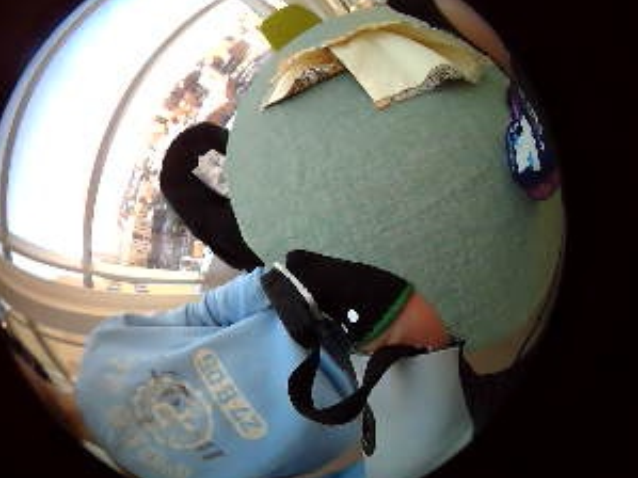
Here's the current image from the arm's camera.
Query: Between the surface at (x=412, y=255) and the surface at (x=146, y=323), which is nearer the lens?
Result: surface at (x=412, y=255)
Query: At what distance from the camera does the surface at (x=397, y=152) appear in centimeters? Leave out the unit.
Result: 17.4
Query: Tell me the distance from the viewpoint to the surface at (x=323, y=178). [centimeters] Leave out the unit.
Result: 21.4
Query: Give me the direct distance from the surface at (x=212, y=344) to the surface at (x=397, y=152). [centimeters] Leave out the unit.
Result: 37.7
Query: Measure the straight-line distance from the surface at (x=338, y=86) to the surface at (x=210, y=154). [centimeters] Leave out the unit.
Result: 59.3
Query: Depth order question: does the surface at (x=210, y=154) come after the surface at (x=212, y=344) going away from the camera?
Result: yes
